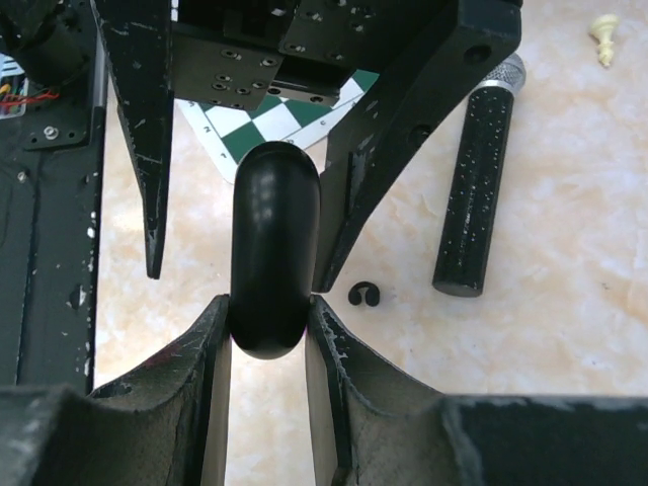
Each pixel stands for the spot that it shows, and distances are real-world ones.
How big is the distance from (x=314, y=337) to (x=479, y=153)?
322 mm

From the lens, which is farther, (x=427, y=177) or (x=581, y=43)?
(x=581, y=43)

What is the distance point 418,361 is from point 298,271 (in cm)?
27.3

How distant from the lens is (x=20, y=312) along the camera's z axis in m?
0.37

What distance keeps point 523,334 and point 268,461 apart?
0.751 ft

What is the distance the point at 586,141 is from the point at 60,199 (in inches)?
19.97

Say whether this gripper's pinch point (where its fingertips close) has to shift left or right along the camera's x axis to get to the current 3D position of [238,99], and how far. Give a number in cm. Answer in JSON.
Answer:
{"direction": "left", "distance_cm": 1.9}

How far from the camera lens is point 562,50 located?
46.3cm

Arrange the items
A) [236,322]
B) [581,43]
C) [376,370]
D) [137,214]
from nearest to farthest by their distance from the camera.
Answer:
[376,370] → [236,322] → [137,214] → [581,43]

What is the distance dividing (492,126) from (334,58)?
282 mm

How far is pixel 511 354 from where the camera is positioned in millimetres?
365

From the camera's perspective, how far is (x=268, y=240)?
11.1 centimetres

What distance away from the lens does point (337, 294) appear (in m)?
0.38

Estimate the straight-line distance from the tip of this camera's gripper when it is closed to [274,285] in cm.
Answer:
3.3

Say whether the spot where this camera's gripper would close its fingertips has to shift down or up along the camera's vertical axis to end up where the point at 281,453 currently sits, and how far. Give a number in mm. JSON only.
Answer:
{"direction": "down", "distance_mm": 143}

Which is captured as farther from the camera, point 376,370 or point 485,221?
point 485,221

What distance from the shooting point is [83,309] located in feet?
1.23

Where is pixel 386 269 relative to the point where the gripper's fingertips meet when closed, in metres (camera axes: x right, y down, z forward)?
(0.071, 0.002, 0.240)

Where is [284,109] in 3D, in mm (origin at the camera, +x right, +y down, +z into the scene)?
(-41, -134, 441)

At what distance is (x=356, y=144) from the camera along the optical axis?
0.547 ft

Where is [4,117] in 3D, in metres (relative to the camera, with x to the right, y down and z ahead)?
(-0.345, -0.135, 0.440)

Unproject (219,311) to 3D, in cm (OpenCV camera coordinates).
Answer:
(-3.0, 1.9, 12.1)

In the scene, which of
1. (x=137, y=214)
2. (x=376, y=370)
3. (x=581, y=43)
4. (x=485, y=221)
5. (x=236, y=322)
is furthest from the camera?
(x=581, y=43)

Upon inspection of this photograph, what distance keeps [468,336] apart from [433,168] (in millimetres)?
155

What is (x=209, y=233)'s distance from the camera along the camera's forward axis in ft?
1.31

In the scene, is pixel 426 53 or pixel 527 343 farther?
pixel 527 343

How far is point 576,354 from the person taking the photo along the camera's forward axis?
365 millimetres
